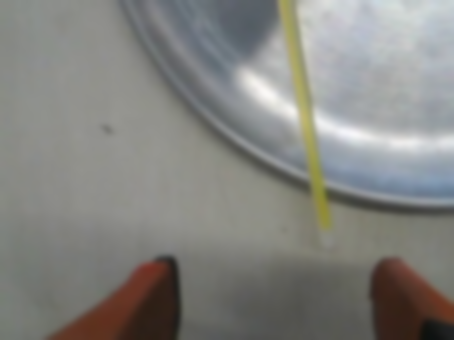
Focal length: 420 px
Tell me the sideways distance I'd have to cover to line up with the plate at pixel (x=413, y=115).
51 mm to the right
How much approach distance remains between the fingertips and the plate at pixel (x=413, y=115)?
about 59 mm
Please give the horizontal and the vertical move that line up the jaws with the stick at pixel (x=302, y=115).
10 mm to the right, 34 mm up
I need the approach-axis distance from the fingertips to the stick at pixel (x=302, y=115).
about 67 mm
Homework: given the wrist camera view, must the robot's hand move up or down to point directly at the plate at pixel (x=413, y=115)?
up
